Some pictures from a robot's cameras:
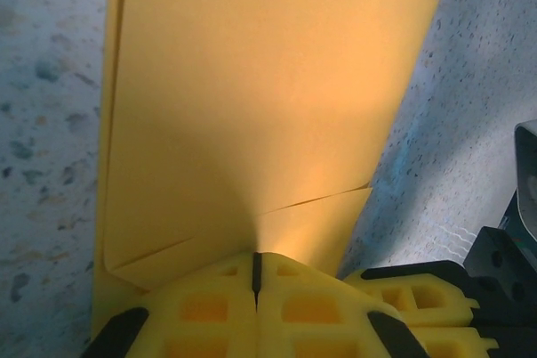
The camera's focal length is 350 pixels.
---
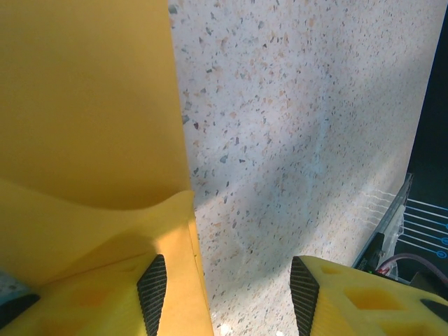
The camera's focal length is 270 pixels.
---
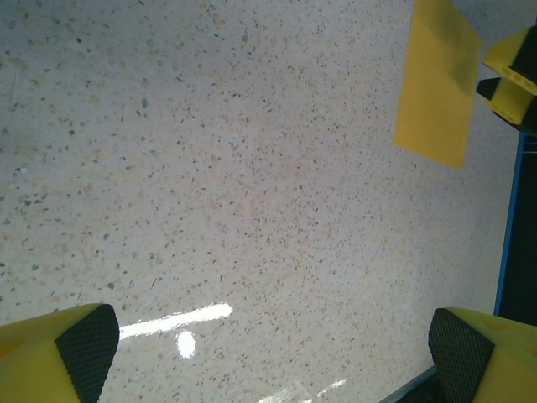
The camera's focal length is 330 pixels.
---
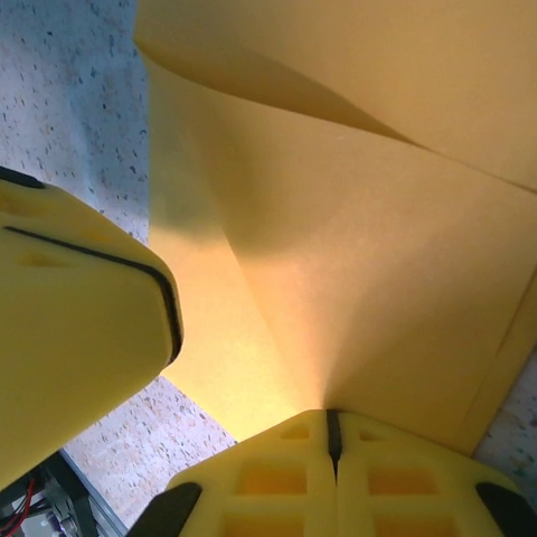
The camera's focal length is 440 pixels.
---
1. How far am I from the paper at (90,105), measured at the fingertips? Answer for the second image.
6.6 cm
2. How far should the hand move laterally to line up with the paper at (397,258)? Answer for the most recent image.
0.9 cm to the right
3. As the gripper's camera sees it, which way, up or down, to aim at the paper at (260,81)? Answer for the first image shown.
Up
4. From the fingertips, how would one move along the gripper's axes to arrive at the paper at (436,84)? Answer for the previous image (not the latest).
19.9 cm to the right, then 2.0 cm up, then 35.6 cm forward
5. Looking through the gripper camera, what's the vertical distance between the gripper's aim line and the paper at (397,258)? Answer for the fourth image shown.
4.4 cm up
